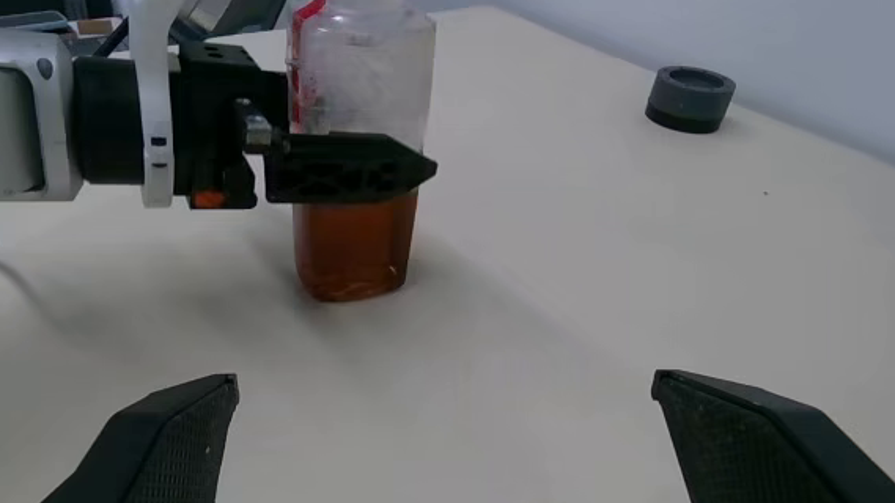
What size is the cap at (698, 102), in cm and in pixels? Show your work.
Real size ≈ 6.3 cm
Opposite edges: (652, 88), (726, 111)
Size in the image = √((726 - 652)² + (111 - 88)²) = 77 px
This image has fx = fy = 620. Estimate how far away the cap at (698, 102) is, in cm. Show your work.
Distance from the camera = focal length × real size / size in the image = 620 × 6.3 / 77 = 50.7 cm
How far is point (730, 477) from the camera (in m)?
0.081
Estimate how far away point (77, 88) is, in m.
0.232
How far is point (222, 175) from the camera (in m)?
0.258
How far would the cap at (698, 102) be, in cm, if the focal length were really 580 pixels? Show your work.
Distance from the camera = focal length × real size / size in the image = 580 × 6.3 / 77 = 47.5 cm
